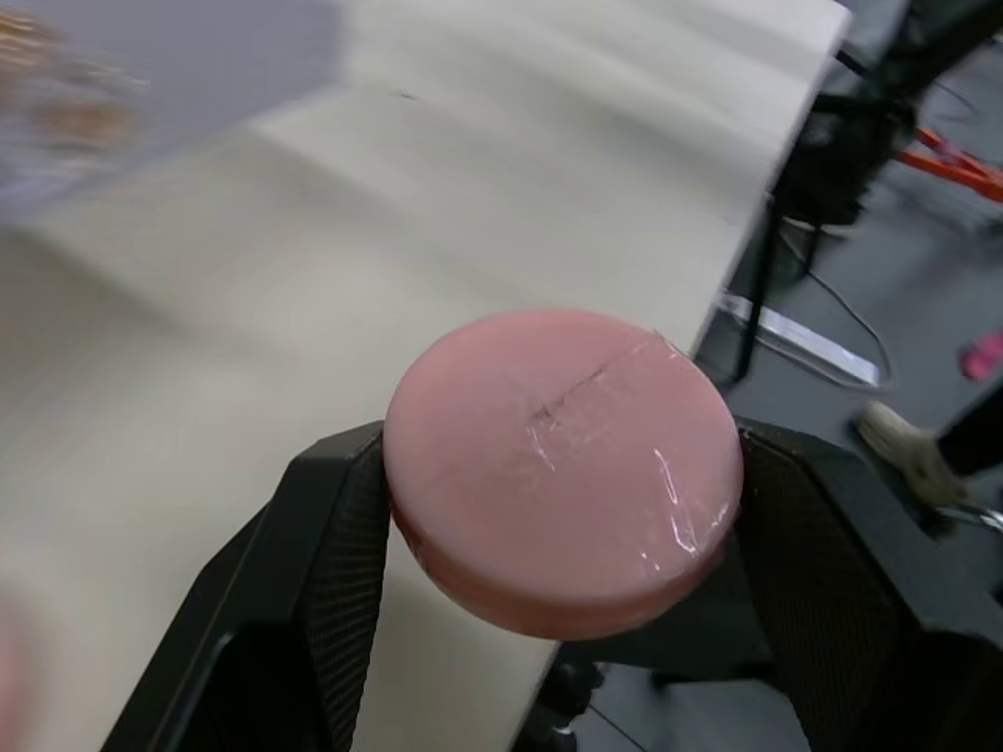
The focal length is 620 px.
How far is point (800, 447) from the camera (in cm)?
8.2
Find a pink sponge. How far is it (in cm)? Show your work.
Position in the image: (561, 453)
Edges: (387, 474), (740, 474)
Size in pixels = 740 − 387 = 353 px
True size ≈ 5.0 cm
Distance from the camera = focal length × true size ÷ size in pixels = 620 × 5.0 ÷ 353 = 8.8 cm
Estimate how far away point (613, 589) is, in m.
0.076
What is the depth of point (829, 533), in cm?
6.9
